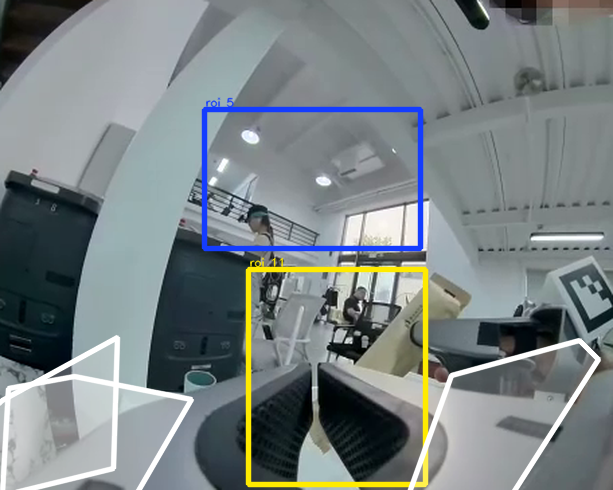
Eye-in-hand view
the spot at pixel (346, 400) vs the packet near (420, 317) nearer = the spot at pixel (346, 400)
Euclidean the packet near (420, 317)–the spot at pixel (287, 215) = 6.74 m
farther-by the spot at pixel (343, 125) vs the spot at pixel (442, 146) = 2.83 m
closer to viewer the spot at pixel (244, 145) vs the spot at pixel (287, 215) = the spot at pixel (244, 145)
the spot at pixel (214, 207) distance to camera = 5.85 m
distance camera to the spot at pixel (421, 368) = 1.73 m
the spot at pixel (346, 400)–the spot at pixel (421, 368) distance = 2.39 m
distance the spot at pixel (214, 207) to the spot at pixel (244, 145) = 2.03 m
